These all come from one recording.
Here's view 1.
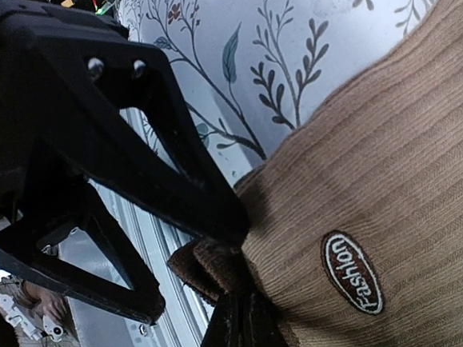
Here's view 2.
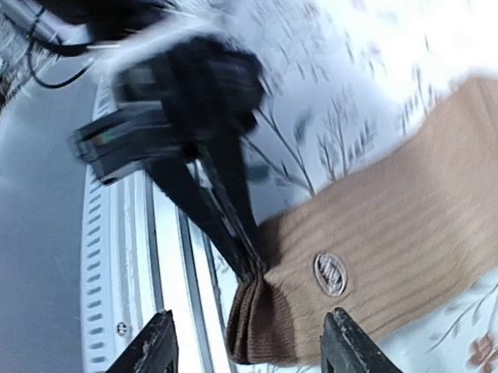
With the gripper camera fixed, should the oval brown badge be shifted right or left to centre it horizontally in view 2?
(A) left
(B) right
A
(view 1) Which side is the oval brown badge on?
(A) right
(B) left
A
